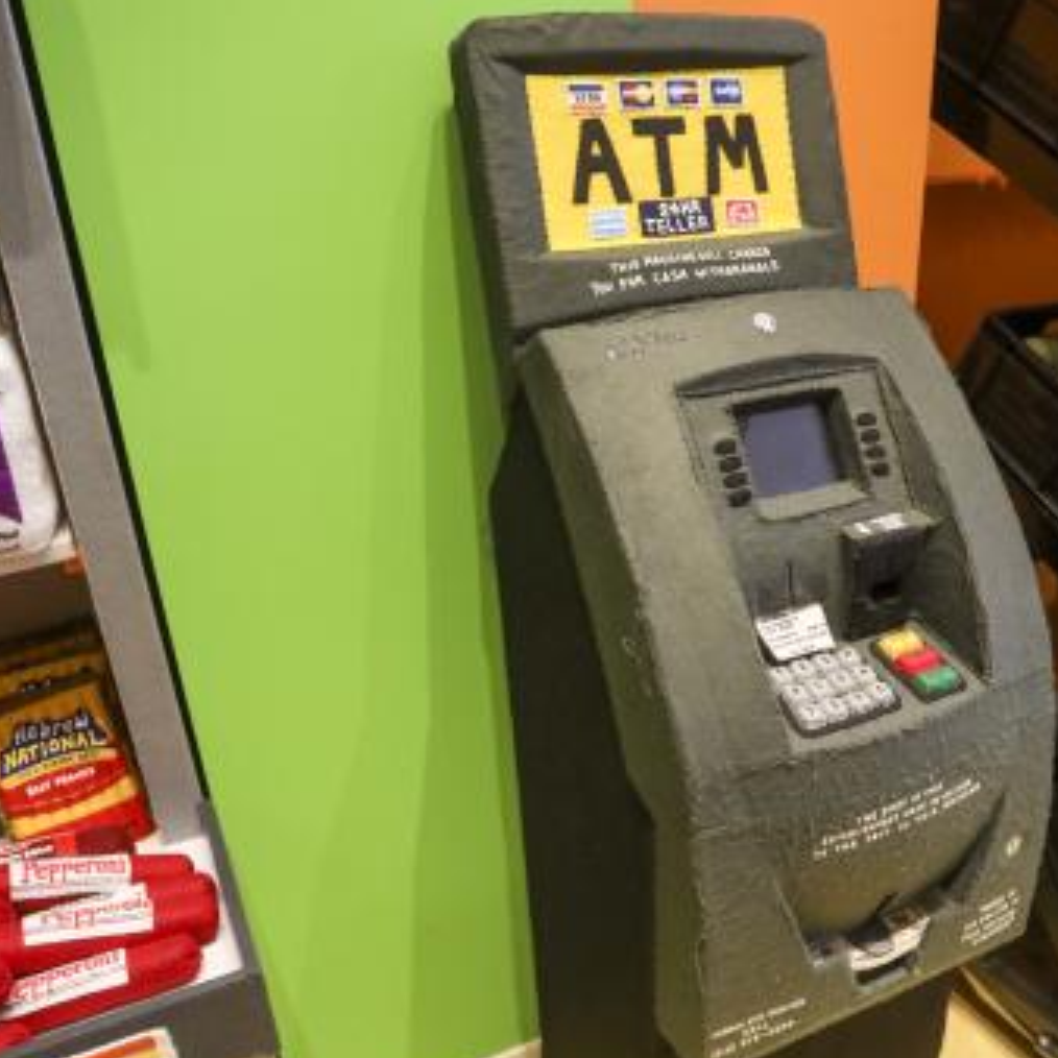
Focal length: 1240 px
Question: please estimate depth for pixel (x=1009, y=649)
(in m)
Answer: roughly 1.177 metres

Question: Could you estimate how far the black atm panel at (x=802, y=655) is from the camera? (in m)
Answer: roughly 1.151 metres

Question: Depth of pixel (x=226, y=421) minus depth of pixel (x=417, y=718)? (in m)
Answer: roughly -0.243 metres

